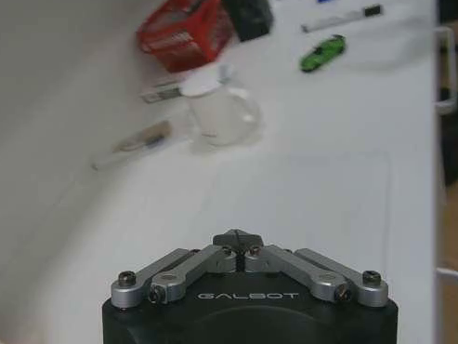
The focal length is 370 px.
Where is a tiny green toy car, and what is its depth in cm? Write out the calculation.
Pixel: (331, 48)
Edge pixels: (301, 68), (345, 39)
Span in pixels = √((345 - 301)² + (68 - 39)²) = 53 px
Real span ≈ 8.3 cm
Depth = focal length × real span / span in pixels = 370 × 8.3 / 53 = 57.9 cm
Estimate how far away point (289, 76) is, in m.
0.614
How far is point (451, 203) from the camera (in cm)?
110.4
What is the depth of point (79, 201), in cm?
61.8
